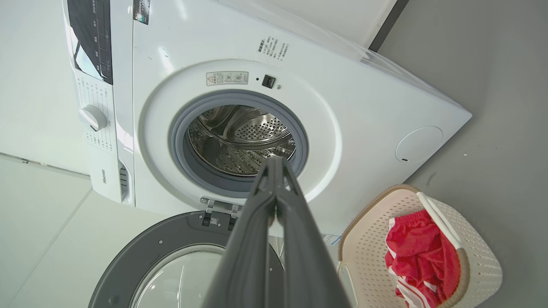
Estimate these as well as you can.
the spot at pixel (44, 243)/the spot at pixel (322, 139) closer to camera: The spot at pixel (322, 139)
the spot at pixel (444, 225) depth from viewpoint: 33.8 cm
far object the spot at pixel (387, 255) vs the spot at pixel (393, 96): The spot at pixel (387, 255)
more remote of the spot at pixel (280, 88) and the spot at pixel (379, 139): The spot at pixel (379, 139)
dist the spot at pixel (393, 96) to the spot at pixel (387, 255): 37.9 cm
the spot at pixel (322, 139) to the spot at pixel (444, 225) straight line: 27.7 cm
